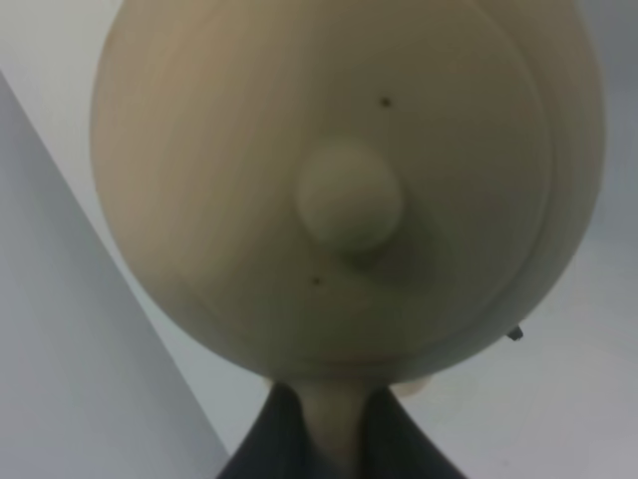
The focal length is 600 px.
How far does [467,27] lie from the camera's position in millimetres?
84

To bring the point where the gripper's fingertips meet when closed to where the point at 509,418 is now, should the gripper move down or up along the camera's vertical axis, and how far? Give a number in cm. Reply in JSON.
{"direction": "down", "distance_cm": 4.6}

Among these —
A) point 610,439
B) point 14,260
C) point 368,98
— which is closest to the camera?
point 368,98

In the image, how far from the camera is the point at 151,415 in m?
0.448

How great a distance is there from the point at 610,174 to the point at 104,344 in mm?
345

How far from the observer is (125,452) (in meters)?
0.434

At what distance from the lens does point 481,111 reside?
87 millimetres

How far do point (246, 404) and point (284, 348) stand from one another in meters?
0.340

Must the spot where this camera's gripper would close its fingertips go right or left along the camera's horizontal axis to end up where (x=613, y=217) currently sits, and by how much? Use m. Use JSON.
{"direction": "right", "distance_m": 0.085}

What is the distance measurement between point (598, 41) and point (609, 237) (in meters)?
0.061

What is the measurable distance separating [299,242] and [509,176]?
33mm

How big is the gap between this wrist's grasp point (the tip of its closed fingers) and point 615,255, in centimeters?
11.5

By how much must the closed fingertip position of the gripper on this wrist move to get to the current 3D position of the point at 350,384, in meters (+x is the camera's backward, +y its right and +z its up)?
(0.022, 0.001, 0.006)

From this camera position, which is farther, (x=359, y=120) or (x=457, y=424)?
(x=457, y=424)

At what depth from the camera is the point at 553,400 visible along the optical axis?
0.244 m

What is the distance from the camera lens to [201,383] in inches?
17.78

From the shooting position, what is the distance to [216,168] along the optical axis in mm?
88

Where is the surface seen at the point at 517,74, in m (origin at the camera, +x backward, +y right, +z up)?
(-0.087, 0.028, 0.024)

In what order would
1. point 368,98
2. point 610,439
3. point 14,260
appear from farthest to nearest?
1. point 14,260
2. point 610,439
3. point 368,98

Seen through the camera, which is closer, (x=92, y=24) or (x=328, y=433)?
(x=328, y=433)

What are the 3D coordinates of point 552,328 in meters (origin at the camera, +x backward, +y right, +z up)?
(-0.224, 0.084, -0.031)

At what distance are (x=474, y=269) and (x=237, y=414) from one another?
1.231 ft

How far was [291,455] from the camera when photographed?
0.090 meters

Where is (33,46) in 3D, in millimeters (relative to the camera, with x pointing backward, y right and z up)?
(-300, -143, 97)

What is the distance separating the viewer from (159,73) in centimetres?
8.6

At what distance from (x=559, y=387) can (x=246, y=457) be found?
18.2 cm

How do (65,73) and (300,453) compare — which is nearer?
(300,453)
